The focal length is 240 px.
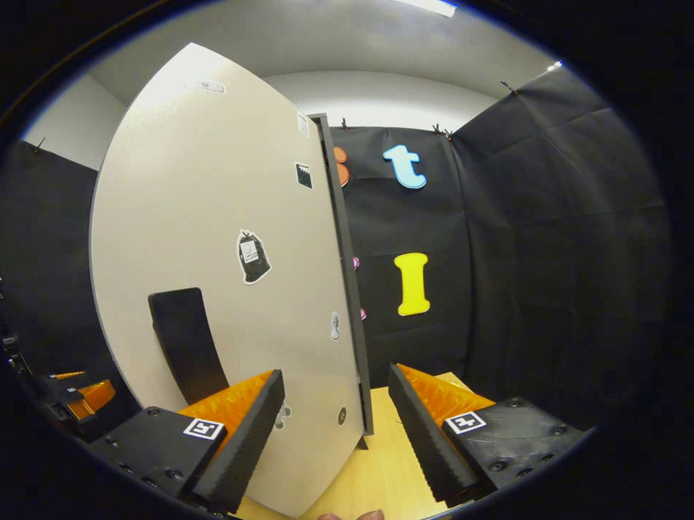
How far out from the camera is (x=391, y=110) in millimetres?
824

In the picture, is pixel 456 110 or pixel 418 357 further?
pixel 456 110

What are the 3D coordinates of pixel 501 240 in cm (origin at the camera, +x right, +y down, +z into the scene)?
(44.4, -6.7, 56.3)

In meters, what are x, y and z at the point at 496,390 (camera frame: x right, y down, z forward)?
(0.492, 0.463, 0.520)

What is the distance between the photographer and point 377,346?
67.5cm

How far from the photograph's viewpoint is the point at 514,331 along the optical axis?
0.498 m

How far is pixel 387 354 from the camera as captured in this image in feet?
2.217

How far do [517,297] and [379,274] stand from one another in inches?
16.35

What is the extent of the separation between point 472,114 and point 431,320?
1174mm

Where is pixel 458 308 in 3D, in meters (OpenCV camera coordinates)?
(0.374, 0.180, 0.699)

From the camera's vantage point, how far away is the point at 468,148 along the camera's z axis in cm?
64.3

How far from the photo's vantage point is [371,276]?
2.252ft

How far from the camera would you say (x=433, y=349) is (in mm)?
687

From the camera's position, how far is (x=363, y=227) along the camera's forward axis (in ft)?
2.279

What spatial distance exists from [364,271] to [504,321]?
46.0 cm

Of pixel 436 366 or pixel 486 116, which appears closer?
pixel 486 116

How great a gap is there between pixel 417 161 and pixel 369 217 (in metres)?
0.312

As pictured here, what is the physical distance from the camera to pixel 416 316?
689mm

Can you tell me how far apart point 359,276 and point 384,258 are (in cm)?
9.6

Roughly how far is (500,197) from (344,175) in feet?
1.594
